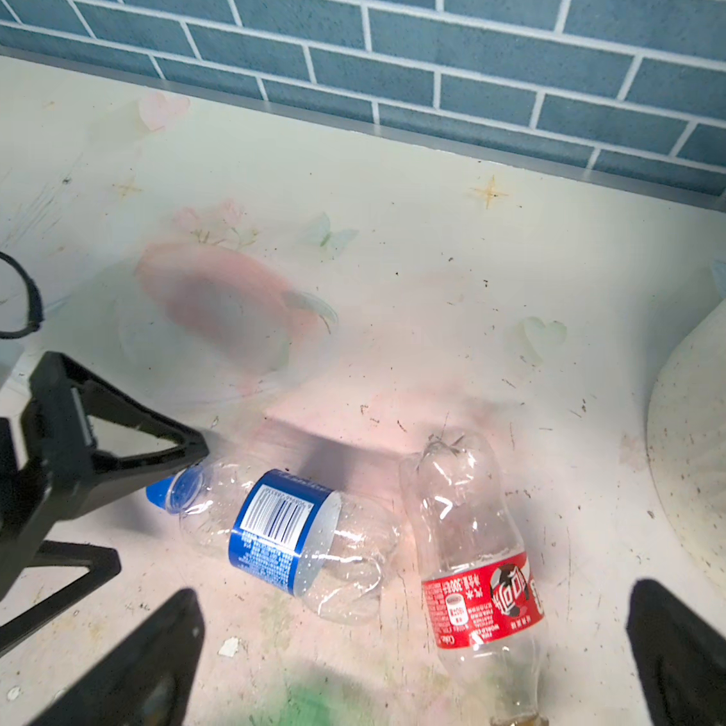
[request] Could you tell me whether the barcode would fit into a gap 1.5 cm wide? (Y/N)
[reply] N
[request] how far the barcode at (274, 519) from the red-labelled bottle at (484, 609)
In centimetres, please.
[reply] 11.8
